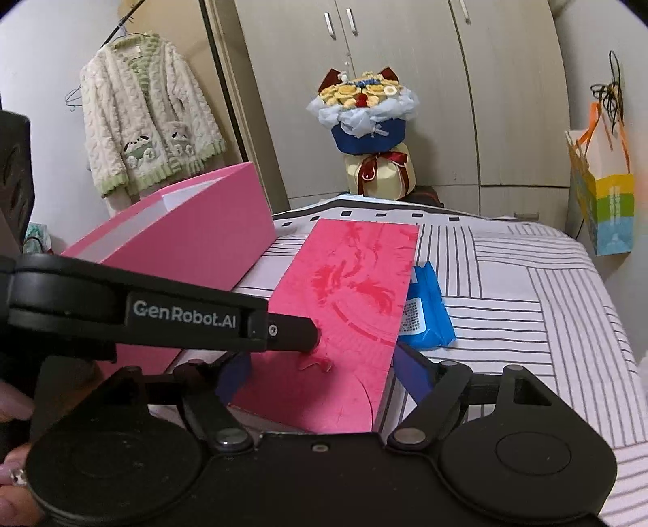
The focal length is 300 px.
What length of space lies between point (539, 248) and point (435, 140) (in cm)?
70.3

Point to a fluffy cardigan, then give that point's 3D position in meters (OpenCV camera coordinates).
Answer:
[146, 134], at (-0.623, -0.524, 0.860)

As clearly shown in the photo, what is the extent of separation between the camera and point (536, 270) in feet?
0.799

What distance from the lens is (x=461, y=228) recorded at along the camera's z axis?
0.357 meters

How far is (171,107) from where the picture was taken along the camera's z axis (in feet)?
3.102

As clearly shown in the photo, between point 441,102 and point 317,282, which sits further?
point 441,102

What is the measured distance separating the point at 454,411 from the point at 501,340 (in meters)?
0.154

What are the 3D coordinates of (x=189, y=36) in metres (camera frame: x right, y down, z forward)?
(-0.572, -1.073, 0.902)

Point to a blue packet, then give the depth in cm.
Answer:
[425,316], 20.5 cm

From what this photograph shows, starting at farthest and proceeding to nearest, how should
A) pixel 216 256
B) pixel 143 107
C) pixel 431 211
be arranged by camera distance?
pixel 143 107 → pixel 431 211 → pixel 216 256

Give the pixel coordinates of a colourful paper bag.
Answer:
(603, 203)

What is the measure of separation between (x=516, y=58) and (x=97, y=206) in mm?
1925

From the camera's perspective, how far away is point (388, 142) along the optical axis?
2.251ft

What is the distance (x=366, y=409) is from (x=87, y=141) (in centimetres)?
116.8

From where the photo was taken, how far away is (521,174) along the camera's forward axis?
77.8 centimetres

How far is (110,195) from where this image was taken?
0.850 meters

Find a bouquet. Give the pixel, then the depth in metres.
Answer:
[364, 134], 0.661 metres

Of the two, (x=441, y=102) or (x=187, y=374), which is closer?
(x=187, y=374)

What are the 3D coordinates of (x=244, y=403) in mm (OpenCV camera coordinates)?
(-37, 60, 137)

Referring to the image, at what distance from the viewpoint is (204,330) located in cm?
8.4

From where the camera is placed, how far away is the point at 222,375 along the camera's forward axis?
0.101m
